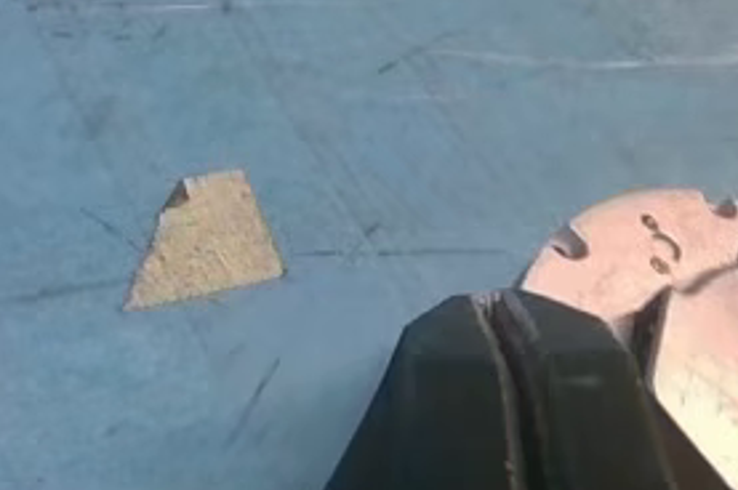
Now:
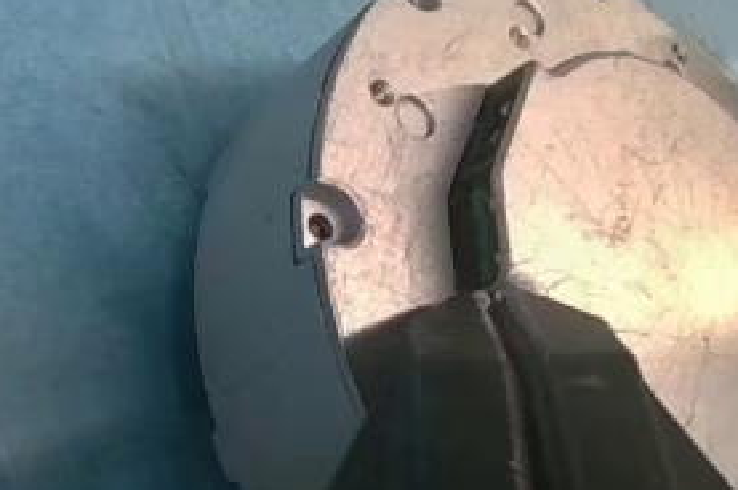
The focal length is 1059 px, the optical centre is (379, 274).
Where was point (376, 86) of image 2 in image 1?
hidden
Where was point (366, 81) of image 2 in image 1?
hidden
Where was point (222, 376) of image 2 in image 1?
out of view
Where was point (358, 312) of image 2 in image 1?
out of view
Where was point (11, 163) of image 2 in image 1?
hidden
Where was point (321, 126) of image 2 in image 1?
hidden
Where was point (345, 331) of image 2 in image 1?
out of view
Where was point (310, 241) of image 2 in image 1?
out of view
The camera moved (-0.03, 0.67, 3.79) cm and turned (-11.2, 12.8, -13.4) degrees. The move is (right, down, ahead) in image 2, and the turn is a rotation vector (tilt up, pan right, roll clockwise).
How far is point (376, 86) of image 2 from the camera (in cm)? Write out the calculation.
In image 1: hidden, so can't triangulate
Depth by eye ≈ 11.6 cm
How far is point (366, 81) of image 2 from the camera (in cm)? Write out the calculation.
In image 1: hidden, so can't triangulate
Depth by eye ≈ 11.6 cm
